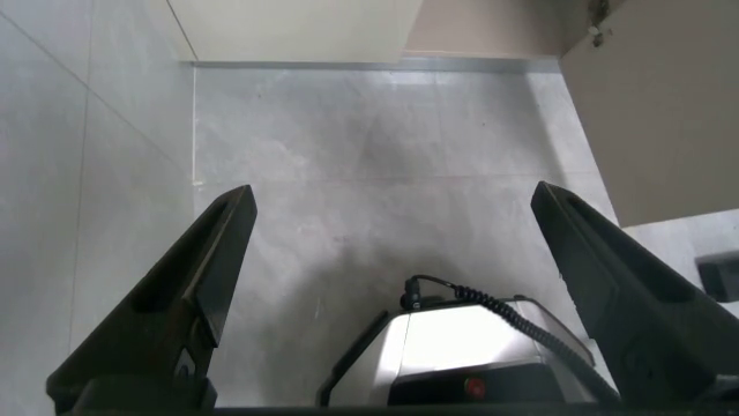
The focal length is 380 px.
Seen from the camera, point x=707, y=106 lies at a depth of 0.584 meters.
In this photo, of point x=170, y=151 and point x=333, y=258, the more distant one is point x=333, y=258.
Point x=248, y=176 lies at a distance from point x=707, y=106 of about 0.828 meters.
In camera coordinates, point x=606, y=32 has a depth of 0.714 meters.
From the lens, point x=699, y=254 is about 0.959 meters away.
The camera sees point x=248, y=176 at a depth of 0.811 meters.
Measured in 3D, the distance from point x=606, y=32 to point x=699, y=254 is 0.651 meters.
